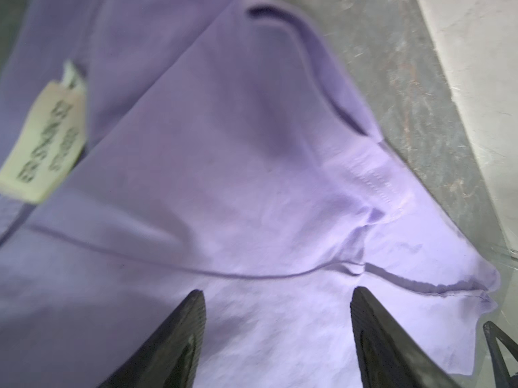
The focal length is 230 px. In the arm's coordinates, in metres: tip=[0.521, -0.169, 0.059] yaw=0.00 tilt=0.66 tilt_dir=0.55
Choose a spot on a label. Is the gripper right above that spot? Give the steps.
Label: at (41, 159)
Going straight down, the gripper lands at: (234, 262)
Offset right in the picture ≈ -0.072 m
Offset up in the picture ≈ 0.058 m
Picture right, in the arm's axes = (cos(yaw), sin(yaw)) = (cos(0.00), sin(0.00)) = (1.000, 0.000)
Picture up, in the arm's axes = (-sin(yaw), cos(yaw)) = (0.000, 1.000)
Move = offset right * picture right + offset up * picture up = -0.072 * (1.000, 0.000) + 0.058 * (0.000, 1.000) = (-0.072, 0.058) m
New position = tip + move = (0.521, -0.169) + (-0.072, 0.058) = (0.449, -0.111) m
Distance to move = sqrt((-0.072)^2 + 0.058^2) = 0.092 m
Lined up (within 0.02 m)? 0.092 >= 0.02, so no
